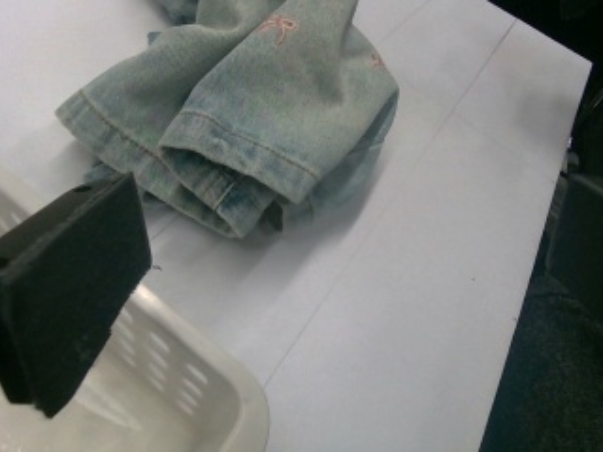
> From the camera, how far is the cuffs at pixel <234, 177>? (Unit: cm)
Looks like 19.5 cm.
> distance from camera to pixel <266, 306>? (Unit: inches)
Looks like 8.5 in.
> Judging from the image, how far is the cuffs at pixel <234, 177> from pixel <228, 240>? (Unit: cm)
Roughly 4.8 cm in a straight line.
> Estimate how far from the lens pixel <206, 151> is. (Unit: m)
About 0.175 m from the camera.
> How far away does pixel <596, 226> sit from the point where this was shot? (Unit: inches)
2.9 in from the camera.
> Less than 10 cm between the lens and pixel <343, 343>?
Nope
